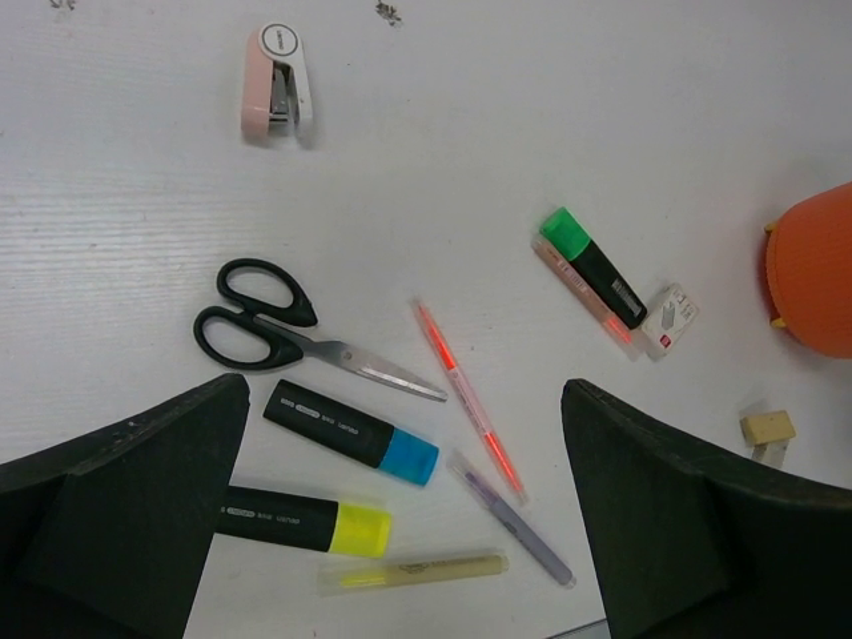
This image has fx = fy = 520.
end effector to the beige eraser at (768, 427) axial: 4.6 inches
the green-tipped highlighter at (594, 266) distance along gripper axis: 7.6 inches
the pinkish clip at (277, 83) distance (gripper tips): 9.5 inches
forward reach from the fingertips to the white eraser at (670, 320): 6.8 inches
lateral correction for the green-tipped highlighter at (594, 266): 5.1 inches to the right
